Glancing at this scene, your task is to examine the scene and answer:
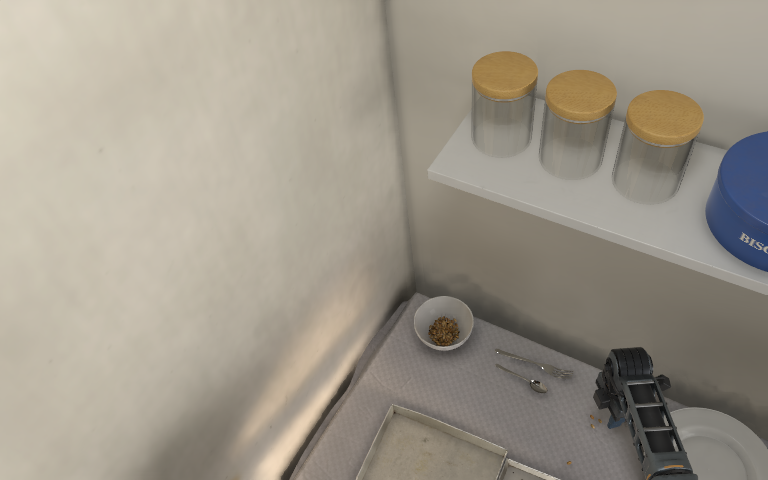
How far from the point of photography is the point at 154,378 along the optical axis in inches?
39.09

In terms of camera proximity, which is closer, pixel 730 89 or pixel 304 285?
pixel 730 89

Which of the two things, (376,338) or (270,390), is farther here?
(376,338)

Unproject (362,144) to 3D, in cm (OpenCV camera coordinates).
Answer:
(-4.3, -19.0, 131.5)

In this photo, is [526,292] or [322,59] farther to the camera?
[526,292]

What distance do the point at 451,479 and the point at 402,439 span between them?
0.144m

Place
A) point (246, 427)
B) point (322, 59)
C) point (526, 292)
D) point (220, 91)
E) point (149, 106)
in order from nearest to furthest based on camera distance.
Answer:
1. point (149, 106)
2. point (220, 91)
3. point (322, 59)
4. point (246, 427)
5. point (526, 292)

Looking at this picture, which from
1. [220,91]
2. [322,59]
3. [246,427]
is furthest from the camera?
[246,427]

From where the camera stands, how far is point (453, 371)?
1638 millimetres

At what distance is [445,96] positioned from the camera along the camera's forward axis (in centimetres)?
129.3

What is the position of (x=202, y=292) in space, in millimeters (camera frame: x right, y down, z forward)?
(-280, 81, 1023)

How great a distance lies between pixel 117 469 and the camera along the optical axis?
991mm

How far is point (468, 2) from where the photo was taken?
3.633 ft

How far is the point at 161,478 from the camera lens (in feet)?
3.616

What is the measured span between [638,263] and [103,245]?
1.019 meters

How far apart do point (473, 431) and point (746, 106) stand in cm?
91.0

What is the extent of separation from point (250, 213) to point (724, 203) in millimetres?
697

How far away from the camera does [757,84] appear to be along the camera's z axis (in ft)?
3.127

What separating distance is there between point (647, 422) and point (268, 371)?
710mm

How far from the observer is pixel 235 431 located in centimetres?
126.8

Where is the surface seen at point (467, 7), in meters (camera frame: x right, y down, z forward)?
(0.141, -0.392, 1.116)

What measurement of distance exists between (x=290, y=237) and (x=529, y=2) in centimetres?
56.5

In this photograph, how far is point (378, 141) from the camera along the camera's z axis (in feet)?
4.501
